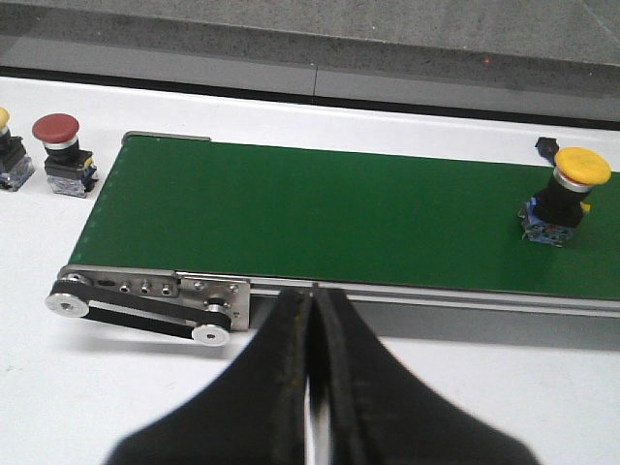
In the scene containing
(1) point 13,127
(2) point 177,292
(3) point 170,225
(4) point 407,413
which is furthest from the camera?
(1) point 13,127

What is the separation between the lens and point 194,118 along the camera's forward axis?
570 millimetres

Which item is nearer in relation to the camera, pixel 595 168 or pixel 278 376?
pixel 278 376

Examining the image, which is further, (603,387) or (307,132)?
(307,132)

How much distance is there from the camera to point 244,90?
61.1 cm

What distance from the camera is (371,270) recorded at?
0.35 metres

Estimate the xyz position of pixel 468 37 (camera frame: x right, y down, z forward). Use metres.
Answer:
(0.189, -0.209, 0.574)

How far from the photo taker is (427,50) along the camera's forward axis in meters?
0.56

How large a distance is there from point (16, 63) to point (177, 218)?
1.285ft

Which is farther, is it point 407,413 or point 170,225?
point 170,225

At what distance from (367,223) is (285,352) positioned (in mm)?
303

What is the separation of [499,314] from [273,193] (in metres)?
0.23

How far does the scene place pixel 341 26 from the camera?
1.853 feet

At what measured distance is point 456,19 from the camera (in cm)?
60.7

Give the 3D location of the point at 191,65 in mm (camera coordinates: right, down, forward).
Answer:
(-147, -179, 586)

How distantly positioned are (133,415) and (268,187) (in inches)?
7.68

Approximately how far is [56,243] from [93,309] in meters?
0.12

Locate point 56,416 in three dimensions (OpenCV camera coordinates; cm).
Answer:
(-17.2, 13.9, 32.4)

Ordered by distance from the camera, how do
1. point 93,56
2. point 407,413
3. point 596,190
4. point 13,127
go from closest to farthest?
1. point 407,413
2. point 596,190
3. point 13,127
4. point 93,56

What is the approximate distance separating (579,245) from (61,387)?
40.8 cm

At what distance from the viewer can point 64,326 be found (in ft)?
1.22

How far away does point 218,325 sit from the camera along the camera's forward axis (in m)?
0.34

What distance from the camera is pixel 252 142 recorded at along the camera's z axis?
55.0 centimetres
